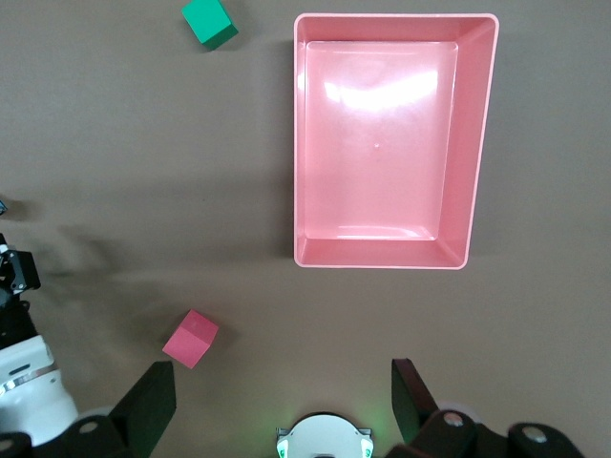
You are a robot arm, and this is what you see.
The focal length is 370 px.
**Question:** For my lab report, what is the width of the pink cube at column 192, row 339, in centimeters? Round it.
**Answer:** 6 centimeters

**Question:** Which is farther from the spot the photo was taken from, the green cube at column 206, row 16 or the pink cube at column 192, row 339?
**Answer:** the pink cube

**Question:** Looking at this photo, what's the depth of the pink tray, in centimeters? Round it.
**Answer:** 54 centimeters

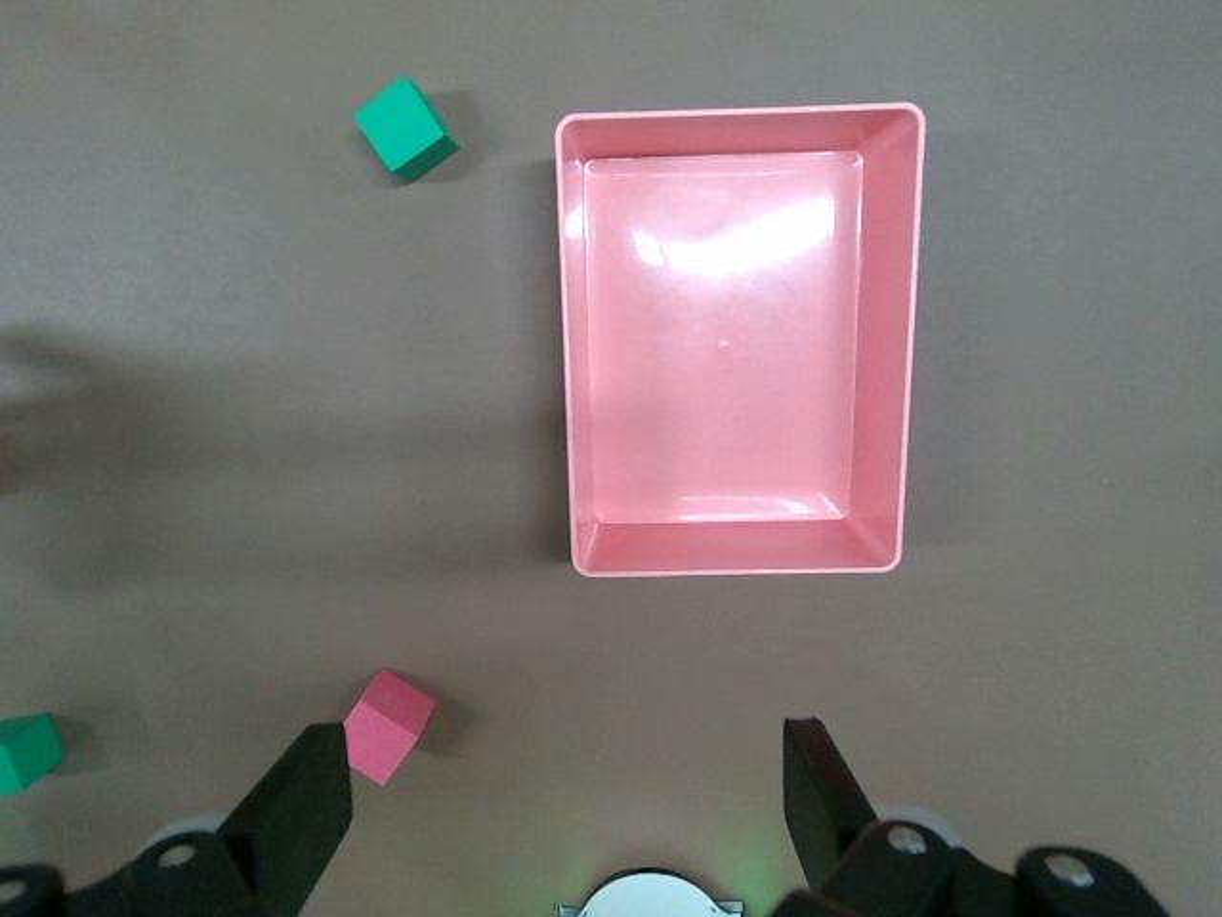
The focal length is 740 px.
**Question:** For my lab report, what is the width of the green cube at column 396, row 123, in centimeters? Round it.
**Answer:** 5 centimeters

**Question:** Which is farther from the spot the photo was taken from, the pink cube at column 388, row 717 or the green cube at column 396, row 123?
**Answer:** the pink cube

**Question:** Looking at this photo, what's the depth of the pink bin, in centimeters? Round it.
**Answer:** 59 centimeters

